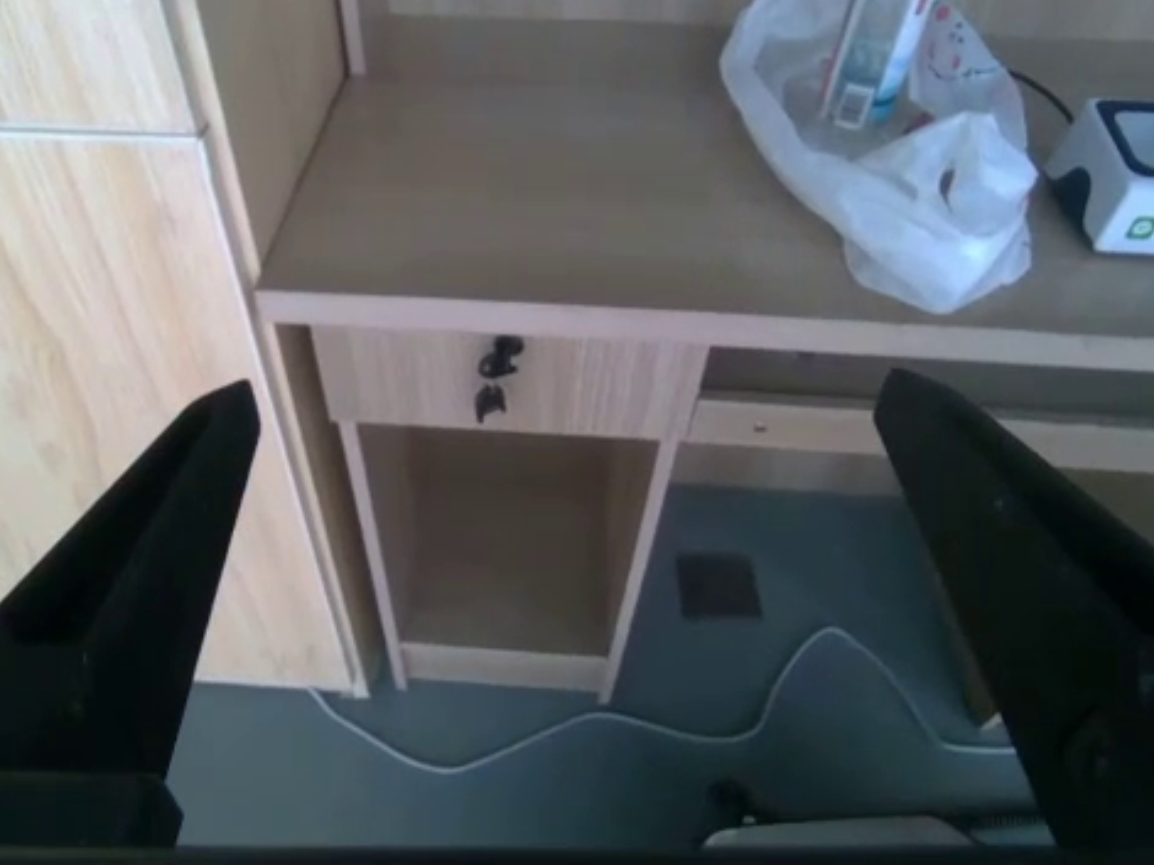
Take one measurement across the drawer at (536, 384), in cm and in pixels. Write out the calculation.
True size ≈ 28.6 cm
Edge pixels: (323, 375), (696, 392)
Size in pixels = √((696 - 323)² + (392 - 375)²) = 373 px
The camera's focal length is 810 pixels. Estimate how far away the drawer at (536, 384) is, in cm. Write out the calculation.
Depth = focal length × true size / size in pixels = 810 × 28.6 / 373 = 62.1 cm
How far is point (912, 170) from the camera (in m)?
0.51
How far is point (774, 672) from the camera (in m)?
1.09
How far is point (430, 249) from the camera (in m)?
0.58
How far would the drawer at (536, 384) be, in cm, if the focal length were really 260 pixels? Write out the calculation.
Depth = focal length × true size / size in pixels = 260 × 28.6 / 373 = 19.9 cm
